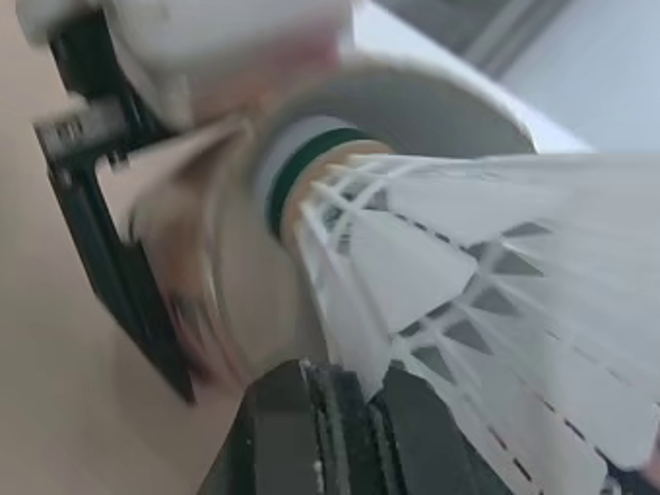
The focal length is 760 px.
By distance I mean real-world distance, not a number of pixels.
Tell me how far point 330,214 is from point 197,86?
0.041 meters

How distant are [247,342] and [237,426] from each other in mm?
74

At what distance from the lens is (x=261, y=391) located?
0.256 feet

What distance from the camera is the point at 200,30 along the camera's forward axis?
0.133m

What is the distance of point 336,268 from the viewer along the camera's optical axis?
0.114m

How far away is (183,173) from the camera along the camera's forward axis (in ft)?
0.560

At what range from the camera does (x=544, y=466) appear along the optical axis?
4.32 inches

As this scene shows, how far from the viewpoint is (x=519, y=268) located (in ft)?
0.353

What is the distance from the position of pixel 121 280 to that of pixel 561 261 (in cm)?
12.1

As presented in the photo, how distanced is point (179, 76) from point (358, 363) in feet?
0.214

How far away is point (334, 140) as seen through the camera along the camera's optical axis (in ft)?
0.453

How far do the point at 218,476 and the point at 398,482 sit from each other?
0.65 inches

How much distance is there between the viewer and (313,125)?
0.141m

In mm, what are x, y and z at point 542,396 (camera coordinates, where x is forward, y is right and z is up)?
(109, 30, -22)

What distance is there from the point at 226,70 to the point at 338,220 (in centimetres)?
4.2

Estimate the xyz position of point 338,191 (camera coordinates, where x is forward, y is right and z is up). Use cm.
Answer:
(12.1, 0.1, 0.9)

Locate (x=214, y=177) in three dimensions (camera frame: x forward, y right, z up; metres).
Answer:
(0.148, -0.023, 0.013)

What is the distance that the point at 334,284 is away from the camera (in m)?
0.113
